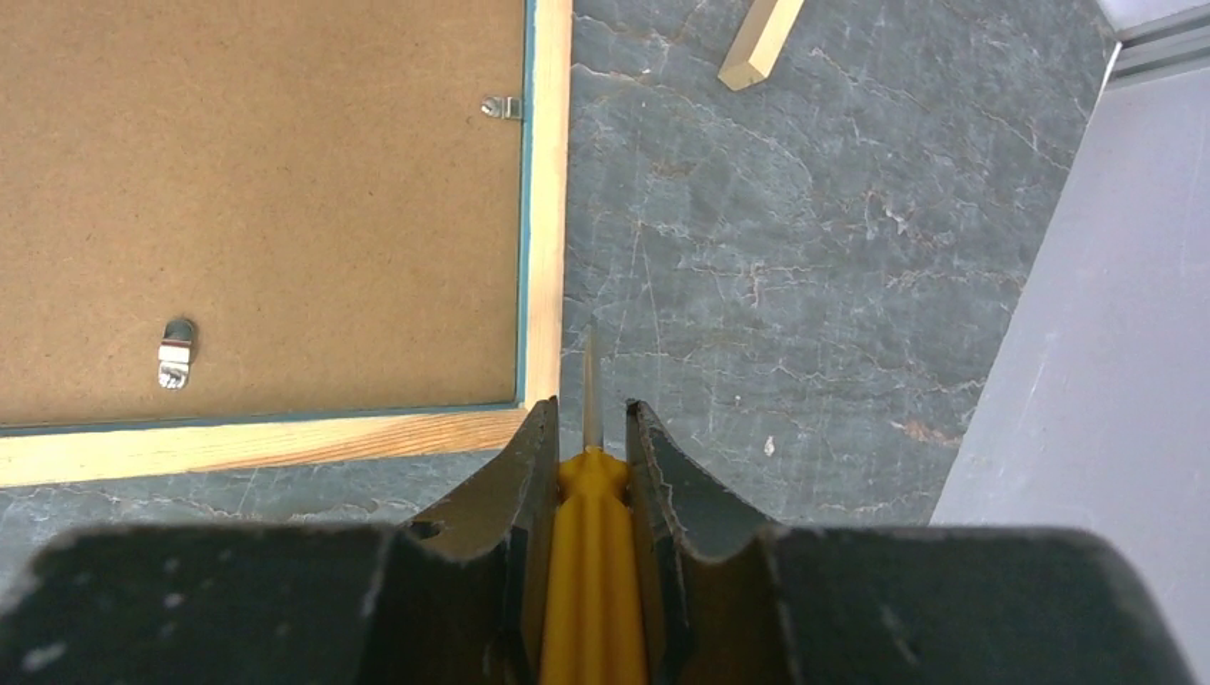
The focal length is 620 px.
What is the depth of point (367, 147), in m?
0.21
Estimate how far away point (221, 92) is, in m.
0.19
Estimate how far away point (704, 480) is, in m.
0.09
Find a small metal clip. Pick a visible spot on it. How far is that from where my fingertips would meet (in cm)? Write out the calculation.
Where the fingertips would meet: at (595, 414), depth ≈ 15.0 cm
Small metal clip: at (179, 331), depth ≈ 19.5 cm
Forward = object depth - fingertip depth = 19.5 - 15.0 = 4.5 cm
Right of the fingertips ≈ -13.3 cm
Down from the fingertips ≈ -2.1 cm
Total distance = √(forward² + right² + down²) = √(4.5² + (-13.3)² + (-2.1)²) = 14.2 cm
